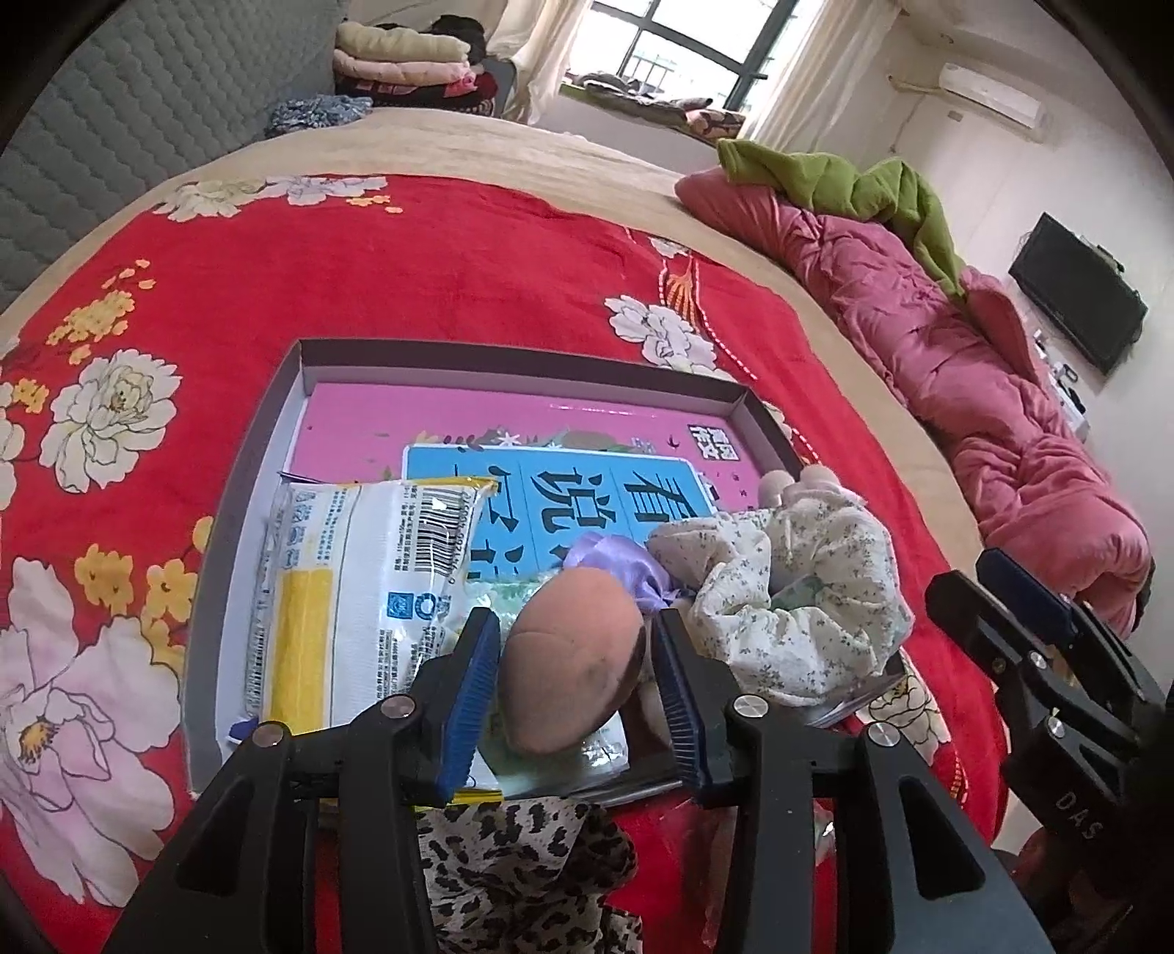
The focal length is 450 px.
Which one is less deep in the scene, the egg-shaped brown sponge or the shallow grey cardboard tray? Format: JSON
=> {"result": "egg-shaped brown sponge"}
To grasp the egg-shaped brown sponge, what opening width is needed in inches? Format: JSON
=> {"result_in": 1.4}
